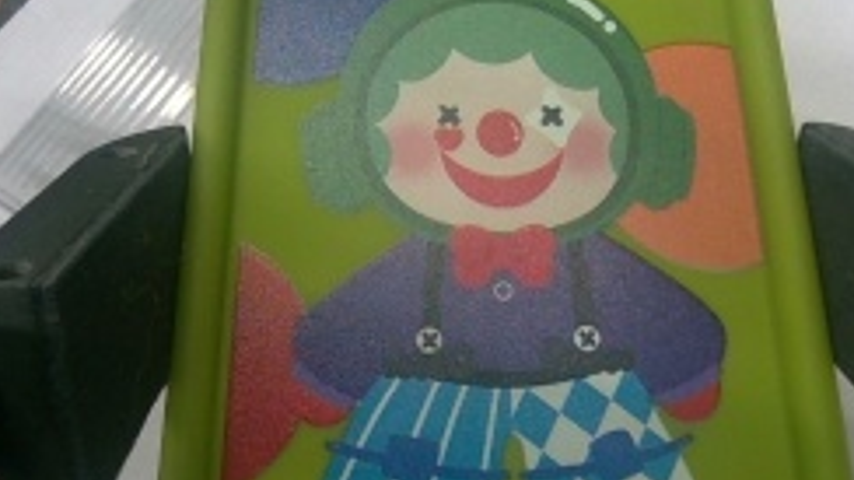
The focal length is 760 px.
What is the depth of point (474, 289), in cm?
8.7
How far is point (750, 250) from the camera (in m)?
0.09
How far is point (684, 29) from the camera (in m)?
0.09
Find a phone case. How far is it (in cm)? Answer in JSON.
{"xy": [502, 411], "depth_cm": 8.3}
